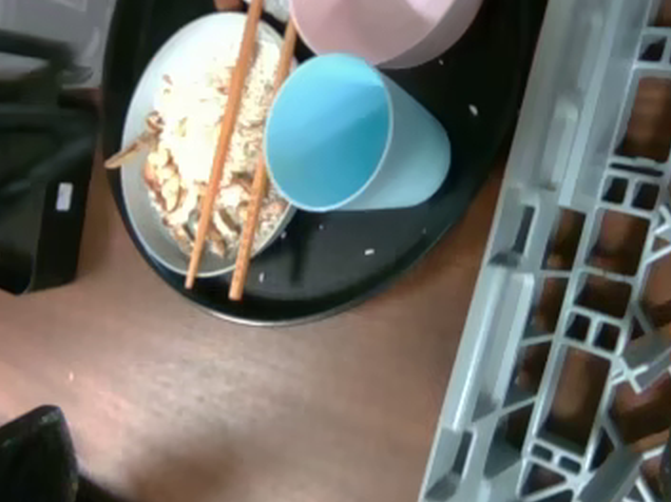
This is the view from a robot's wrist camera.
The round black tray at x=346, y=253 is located 29.3 centimetres from the end effector's fingertips.
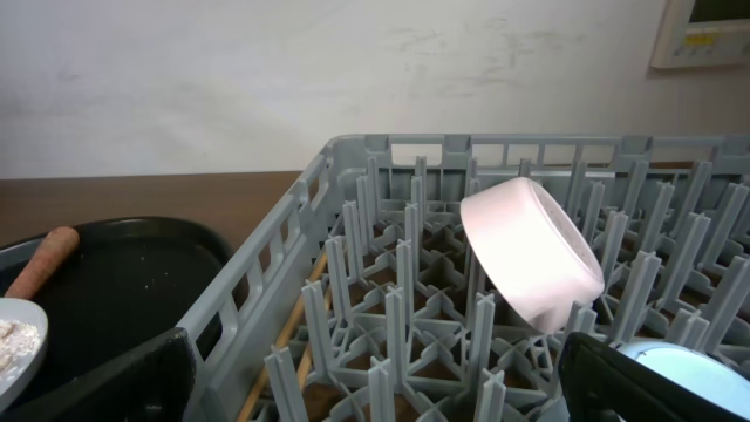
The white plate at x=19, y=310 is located 41.5 centimetres from the end effector's fingertips.
